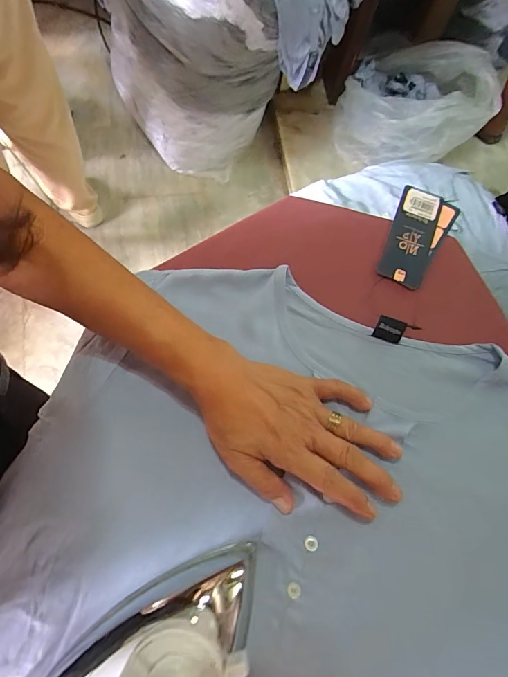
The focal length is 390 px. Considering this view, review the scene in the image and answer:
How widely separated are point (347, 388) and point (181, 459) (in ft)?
0.501

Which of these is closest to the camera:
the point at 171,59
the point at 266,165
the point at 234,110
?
the point at 171,59

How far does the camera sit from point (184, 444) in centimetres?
33.4

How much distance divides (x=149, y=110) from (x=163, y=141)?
0.315 feet

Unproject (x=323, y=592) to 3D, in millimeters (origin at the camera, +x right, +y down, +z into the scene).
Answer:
(53, 192, 297)

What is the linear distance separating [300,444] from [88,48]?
5.744 feet

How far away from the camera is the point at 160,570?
0.970 feet

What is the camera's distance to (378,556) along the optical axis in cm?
31.1

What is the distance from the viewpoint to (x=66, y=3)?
1.537 meters

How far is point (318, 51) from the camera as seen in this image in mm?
1009

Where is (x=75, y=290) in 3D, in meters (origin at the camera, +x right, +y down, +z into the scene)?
(-0.134, -0.036, 0.297)

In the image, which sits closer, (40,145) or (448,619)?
(448,619)

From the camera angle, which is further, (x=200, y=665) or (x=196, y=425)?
(x=196, y=425)

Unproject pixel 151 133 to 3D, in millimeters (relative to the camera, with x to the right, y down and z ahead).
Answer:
(-338, -678, 1304)

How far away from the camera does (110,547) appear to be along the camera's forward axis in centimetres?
30.1

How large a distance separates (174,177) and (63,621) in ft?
4.378

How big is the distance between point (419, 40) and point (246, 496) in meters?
1.847

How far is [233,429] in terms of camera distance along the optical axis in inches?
11.77

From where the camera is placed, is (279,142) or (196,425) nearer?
(196,425)

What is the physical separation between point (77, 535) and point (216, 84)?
1200mm

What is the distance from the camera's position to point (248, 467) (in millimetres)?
303

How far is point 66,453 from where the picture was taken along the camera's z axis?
1.071 feet

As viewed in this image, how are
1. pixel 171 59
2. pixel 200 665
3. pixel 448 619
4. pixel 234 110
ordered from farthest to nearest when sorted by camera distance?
pixel 234 110
pixel 171 59
pixel 448 619
pixel 200 665
